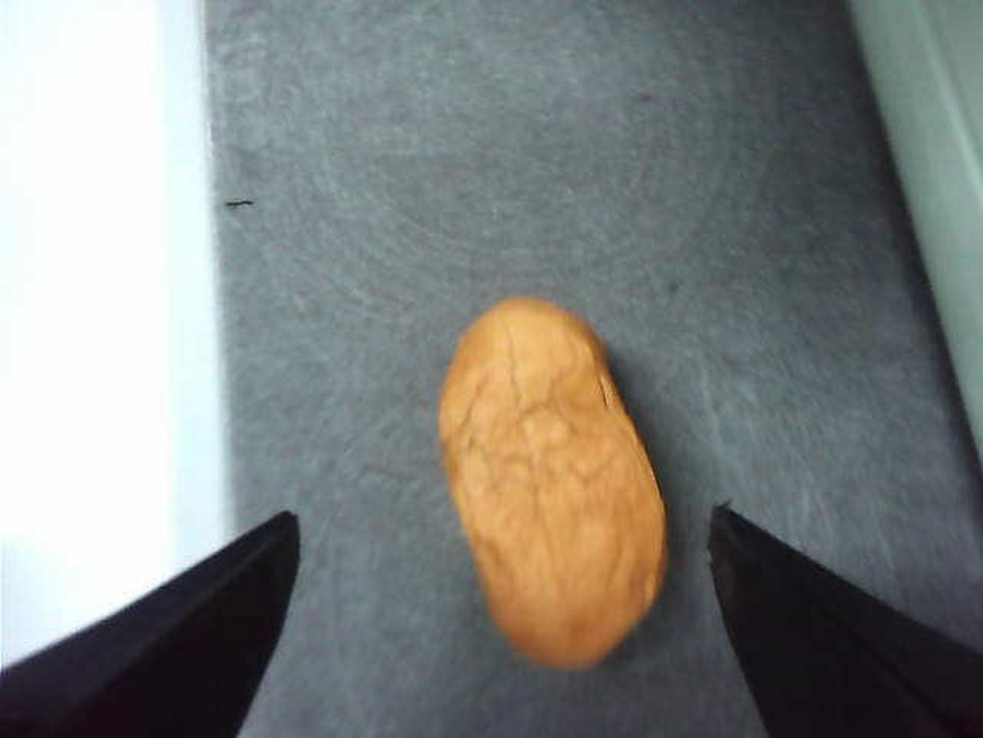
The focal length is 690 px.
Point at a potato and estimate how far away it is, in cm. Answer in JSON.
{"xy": [550, 477], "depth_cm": 15.6}
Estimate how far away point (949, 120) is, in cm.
18.0
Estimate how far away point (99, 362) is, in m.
0.21
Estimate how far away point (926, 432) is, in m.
0.21
